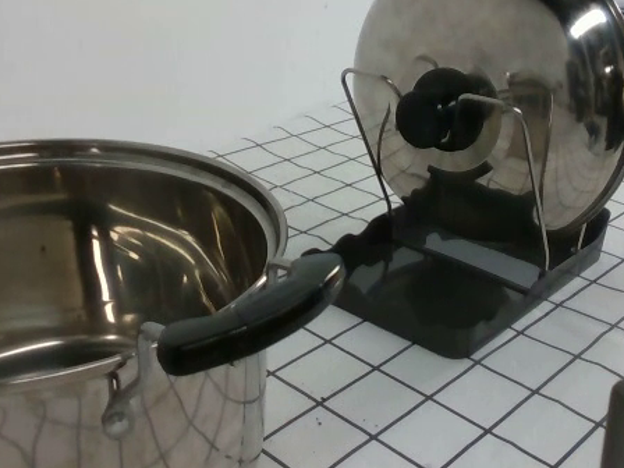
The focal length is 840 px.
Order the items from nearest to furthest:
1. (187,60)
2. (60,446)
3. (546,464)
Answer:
(60,446)
(546,464)
(187,60)

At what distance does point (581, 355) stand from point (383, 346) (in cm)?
12.4

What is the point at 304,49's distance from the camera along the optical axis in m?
0.901

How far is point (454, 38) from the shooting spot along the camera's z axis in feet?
1.735

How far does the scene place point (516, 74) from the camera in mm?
507

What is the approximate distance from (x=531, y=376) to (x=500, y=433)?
2.44 inches

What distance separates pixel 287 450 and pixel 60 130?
37.9cm

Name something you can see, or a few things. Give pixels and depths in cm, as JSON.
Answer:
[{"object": "pot lid", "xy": [499, 77], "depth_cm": 51.5}, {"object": "rack", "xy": [470, 279], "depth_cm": 58.5}]

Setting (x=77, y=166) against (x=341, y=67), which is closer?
(x=77, y=166)

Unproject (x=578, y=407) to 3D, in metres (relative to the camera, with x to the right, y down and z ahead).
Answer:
(0.152, 0.099, 0.478)

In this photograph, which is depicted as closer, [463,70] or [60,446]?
[60,446]

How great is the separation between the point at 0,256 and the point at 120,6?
30.6cm

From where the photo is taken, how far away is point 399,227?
2.040 ft

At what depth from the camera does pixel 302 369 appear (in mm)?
499

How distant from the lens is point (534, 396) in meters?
0.483

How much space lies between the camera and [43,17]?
2.125 ft

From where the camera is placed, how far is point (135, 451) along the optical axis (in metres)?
0.311

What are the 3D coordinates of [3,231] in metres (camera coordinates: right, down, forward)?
(-0.166, -0.001, 0.462)
